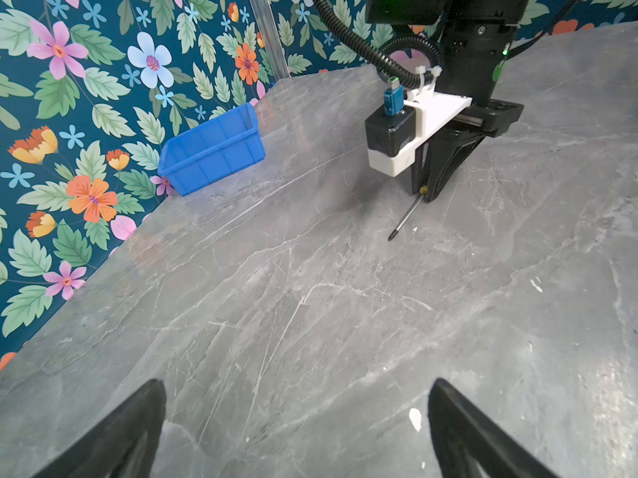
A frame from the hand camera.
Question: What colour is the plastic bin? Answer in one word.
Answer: Blue

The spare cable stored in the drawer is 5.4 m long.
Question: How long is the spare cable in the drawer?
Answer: 5.4 m

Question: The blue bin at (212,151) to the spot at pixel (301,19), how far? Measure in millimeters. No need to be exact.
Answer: 482 mm.

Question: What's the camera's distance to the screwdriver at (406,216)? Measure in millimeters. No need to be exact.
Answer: 331 mm.

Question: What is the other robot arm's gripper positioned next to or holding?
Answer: A screwdriver

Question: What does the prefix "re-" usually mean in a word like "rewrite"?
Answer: It usually means "again".

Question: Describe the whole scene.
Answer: A grey, marble-patterned surface stretches across the view, with a plastic bin near the back edge and a black robot arm reaching down to a thin tool. Behind them is a dark backdrop covered in colourful flowers and leaves. Two dark gripper fingers show at the bottom edge of the photo.

